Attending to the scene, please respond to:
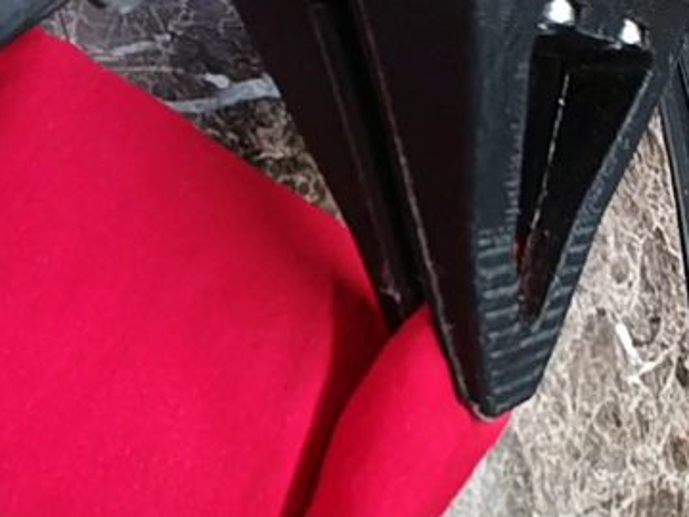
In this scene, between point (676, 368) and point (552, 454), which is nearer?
point (552, 454)

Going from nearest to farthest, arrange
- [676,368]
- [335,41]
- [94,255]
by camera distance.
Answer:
[335,41]
[94,255]
[676,368]

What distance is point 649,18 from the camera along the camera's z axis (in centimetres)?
9.0

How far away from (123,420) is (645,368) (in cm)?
12.2

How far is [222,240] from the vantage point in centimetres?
11.6

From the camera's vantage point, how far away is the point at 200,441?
10.0 centimetres

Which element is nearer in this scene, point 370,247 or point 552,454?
point 370,247

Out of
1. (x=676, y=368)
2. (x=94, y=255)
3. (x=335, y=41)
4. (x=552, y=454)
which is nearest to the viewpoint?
(x=335, y=41)

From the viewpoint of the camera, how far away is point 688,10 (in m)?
0.10

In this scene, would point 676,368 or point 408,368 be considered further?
point 676,368

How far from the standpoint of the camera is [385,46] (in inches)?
3.01

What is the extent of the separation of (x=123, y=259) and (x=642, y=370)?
12.2 cm

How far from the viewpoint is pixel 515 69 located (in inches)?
2.88

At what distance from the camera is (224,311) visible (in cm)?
11.1

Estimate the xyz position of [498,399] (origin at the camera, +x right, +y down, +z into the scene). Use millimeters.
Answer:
(24, 22, 101)

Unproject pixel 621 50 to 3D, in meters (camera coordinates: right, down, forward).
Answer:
(0.044, -0.033, 0.095)

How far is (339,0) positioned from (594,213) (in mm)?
54

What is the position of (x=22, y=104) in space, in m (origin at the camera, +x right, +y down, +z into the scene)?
(-0.059, -0.028, 0.109)

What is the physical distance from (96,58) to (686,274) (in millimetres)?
162

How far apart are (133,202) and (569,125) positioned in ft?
0.25

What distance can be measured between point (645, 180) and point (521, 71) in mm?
125

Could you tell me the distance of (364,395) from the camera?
4.00 inches

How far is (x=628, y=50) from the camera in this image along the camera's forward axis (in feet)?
0.31
